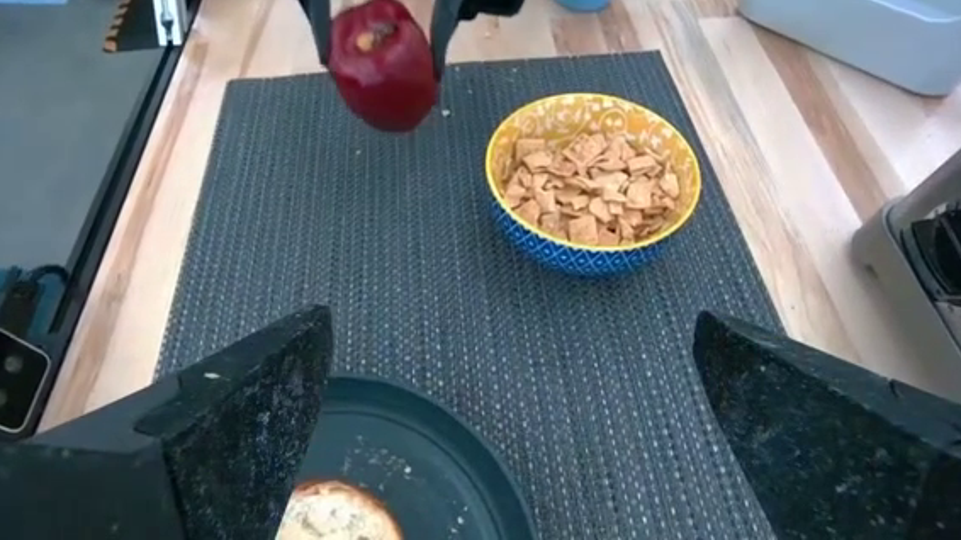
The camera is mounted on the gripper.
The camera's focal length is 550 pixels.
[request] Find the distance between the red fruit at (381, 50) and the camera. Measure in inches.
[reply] 11.7
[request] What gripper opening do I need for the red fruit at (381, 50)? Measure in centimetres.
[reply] 5.5
